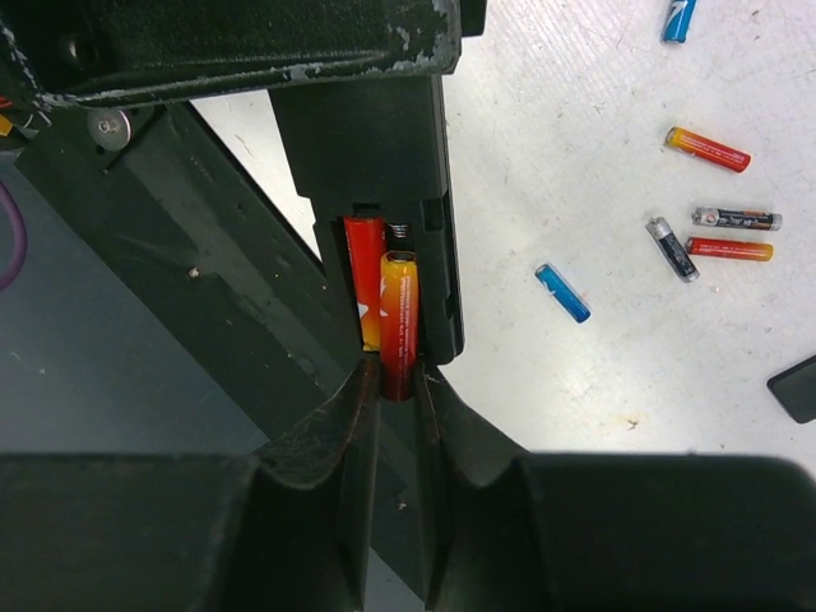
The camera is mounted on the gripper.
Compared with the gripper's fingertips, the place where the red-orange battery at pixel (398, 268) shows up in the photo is higher.
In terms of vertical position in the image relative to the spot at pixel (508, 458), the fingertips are further up.
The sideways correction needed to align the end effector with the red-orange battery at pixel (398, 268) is 0.1 cm to the right.
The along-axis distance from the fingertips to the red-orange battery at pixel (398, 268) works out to 0.8 cm.
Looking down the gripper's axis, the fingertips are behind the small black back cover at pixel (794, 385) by 8.0 cm.
